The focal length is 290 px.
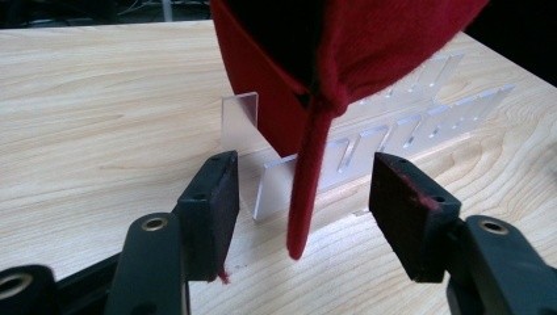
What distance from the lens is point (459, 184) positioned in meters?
0.300

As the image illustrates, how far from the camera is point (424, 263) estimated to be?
0.251 ft

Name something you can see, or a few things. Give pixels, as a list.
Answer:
- clear acrylic rack (368, 139)

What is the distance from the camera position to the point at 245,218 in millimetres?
241

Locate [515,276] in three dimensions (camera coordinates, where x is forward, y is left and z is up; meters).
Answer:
(0.053, -0.044, -0.022)

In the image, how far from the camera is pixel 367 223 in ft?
0.836

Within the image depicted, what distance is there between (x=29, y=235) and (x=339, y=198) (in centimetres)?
23.7

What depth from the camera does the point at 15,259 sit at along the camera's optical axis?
0.175 meters

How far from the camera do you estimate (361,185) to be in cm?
28.2

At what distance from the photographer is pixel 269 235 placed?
235 millimetres

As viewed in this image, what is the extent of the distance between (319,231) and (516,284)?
194mm

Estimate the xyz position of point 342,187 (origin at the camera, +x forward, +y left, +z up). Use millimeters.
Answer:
(276, -61, -28)

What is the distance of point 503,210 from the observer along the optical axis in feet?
0.938
